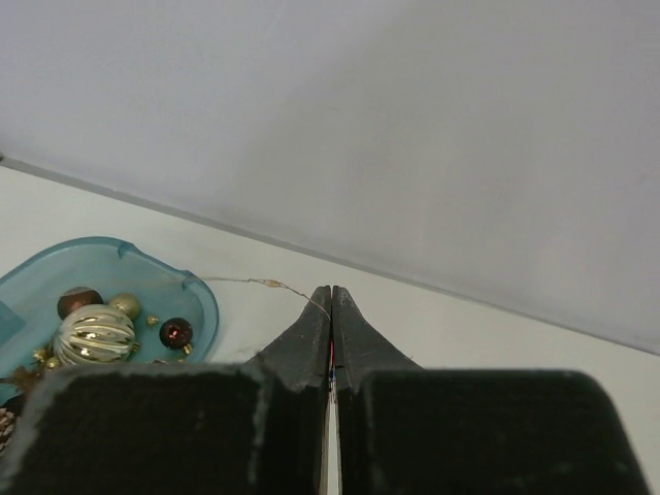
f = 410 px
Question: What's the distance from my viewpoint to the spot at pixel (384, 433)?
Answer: The spot at pixel (384, 433) sits about 3.2 centimetres away.

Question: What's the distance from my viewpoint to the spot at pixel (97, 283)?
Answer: The spot at pixel (97, 283) sits about 48.9 centimetres away.

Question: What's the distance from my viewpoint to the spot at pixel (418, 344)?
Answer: The spot at pixel (418, 344) sits about 50.1 centimetres away.

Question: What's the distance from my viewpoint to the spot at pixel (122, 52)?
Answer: The spot at pixel (122, 52) sits about 48.0 centimetres away.

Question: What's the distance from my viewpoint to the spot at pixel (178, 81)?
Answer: The spot at pixel (178, 81) sits about 48.2 centimetres away.

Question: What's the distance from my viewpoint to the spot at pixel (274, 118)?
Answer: The spot at pixel (274, 118) sits about 47.2 centimetres away.

